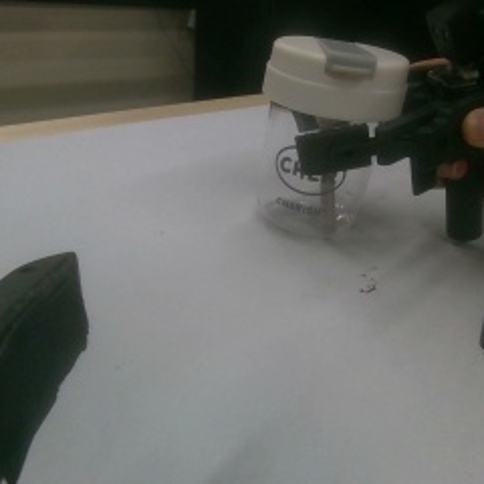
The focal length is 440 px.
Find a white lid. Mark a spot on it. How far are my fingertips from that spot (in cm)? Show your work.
Where the fingertips would meet: pixel (277, 267), depth ≈ 11.2 cm
White lid: pixel (333, 79), depth ≈ 22.5 cm
Forward = object depth − fingertip depth = 22.5 − 11.2 = 11.3 cm
Right of the fingertips ≈ 4.0 cm
Down from the fingertips ≈ -9.0 cm
Distance = √(forward² + right² + down²) = √(11.3² + 4.0² + (-9.0)²) = 15.0 cm
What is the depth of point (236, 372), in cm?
18.7
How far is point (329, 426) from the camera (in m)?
0.17
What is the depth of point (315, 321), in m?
0.22
